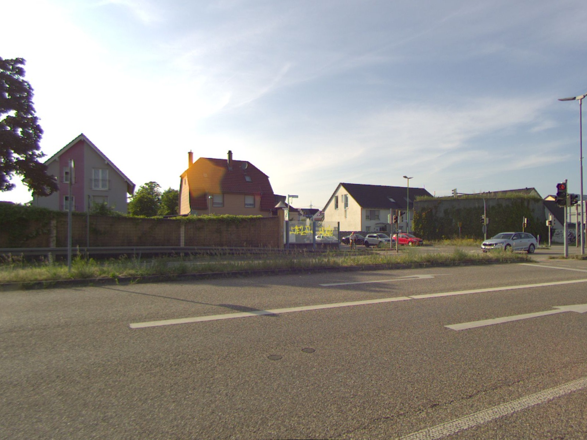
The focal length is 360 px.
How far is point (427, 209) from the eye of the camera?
54034 mm

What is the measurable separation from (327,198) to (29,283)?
6338 cm

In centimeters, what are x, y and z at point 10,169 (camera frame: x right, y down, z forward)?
(-1691, -288, 2235)

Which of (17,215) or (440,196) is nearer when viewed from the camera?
(17,215)

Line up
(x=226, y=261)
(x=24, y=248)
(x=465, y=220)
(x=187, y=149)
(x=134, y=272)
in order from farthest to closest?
(x=465, y=220) > (x=187, y=149) > (x=24, y=248) > (x=226, y=261) > (x=134, y=272)

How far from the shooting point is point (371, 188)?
6632cm

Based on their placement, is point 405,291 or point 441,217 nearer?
point 405,291

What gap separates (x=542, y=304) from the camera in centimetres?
662

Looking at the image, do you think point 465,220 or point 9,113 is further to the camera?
point 465,220

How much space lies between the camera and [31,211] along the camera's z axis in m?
17.5

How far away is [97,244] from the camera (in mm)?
17486

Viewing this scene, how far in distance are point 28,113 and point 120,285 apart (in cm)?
2231

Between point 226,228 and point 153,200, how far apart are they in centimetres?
6415

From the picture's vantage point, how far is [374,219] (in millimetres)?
61754

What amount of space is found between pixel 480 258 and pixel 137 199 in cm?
7473

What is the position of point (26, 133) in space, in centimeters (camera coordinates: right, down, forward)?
(-1581, -494, 2213)

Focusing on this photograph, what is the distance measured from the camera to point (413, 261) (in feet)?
41.3

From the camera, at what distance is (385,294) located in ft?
23.7

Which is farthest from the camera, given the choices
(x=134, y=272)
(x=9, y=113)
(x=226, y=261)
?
(x=9, y=113)

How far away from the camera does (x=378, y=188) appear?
67.1 meters

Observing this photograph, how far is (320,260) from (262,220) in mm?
11756

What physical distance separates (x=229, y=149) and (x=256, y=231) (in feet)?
88.2

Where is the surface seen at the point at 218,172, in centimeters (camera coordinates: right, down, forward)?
(-919, -567, 4515)
